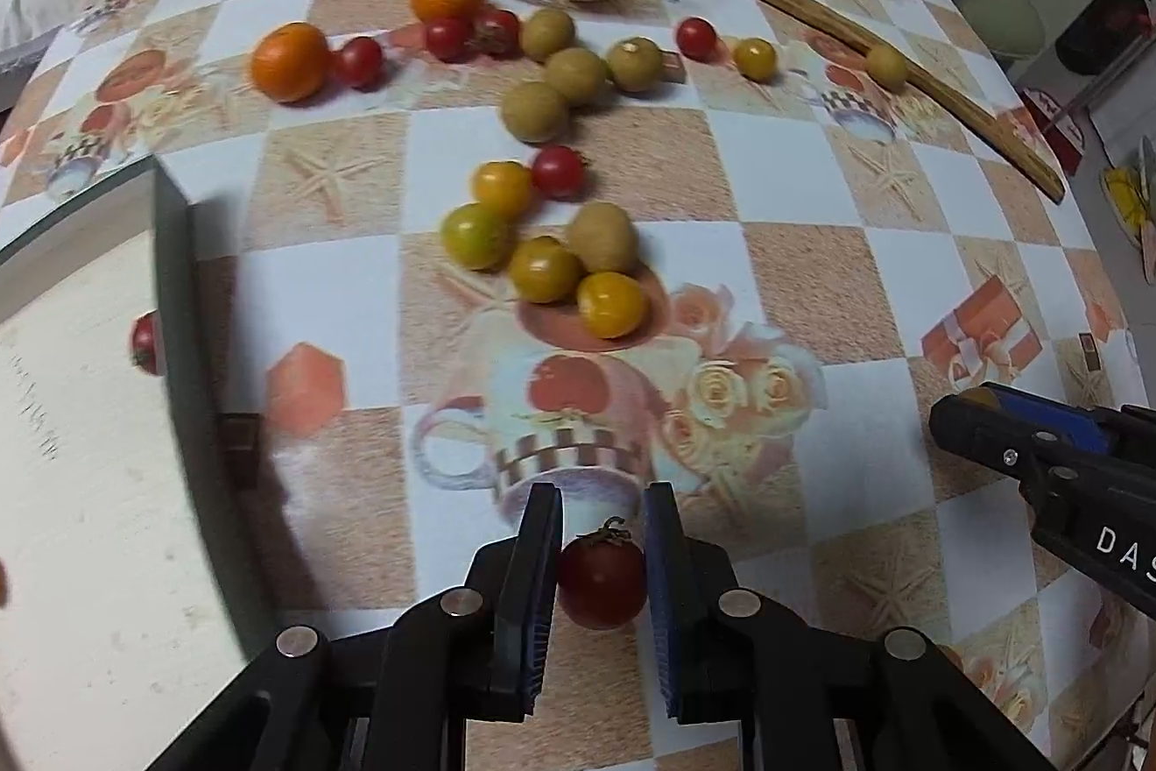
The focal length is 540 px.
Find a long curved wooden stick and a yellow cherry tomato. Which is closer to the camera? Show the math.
Long curved wooden stick: at (818, 17), depth ≈ 26.9 cm
Yellow cherry tomato: at (614, 305), depth ≈ 17.0 cm
Depths: 17.0 < 26.9
Closer to the camera: yellow cherry tomato
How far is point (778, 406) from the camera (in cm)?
18.7
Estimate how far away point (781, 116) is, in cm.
23.9
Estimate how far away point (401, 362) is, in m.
0.168
